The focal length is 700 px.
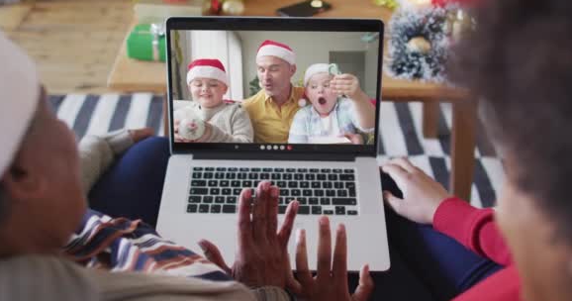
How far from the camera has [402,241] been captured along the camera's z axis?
1.20m

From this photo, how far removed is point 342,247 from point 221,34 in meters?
0.44

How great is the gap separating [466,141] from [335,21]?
0.72 meters

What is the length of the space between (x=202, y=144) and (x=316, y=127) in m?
0.21

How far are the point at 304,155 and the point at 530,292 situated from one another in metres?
0.70

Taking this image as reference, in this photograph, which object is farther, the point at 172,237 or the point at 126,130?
the point at 126,130

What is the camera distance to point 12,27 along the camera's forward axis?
2.97 metres

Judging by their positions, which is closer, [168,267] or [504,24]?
[504,24]

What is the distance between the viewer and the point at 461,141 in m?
1.79

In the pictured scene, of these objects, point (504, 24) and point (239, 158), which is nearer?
point (504, 24)

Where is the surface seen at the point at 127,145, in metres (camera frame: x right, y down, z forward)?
(-0.30, -0.01, 1.32)

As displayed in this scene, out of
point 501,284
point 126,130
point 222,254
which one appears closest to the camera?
point 501,284

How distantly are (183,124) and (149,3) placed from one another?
1.67ft

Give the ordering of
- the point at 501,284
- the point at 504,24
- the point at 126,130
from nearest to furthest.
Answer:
the point at 504,24
the point at 501,284
the point at 126,130

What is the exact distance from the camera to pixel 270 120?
124 centimetres

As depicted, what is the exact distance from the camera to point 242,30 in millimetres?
1210

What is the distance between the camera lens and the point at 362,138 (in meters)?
1.26

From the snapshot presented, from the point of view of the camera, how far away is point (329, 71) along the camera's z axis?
1.22 meters

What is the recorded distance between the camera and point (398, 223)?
121cm

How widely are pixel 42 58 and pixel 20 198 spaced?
7.34 feet

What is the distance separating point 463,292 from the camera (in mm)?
1046

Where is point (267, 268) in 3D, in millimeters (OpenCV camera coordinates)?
(-27, 174, 1033)

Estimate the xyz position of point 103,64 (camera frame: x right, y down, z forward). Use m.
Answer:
(-0.71, -0.33, 2.71)
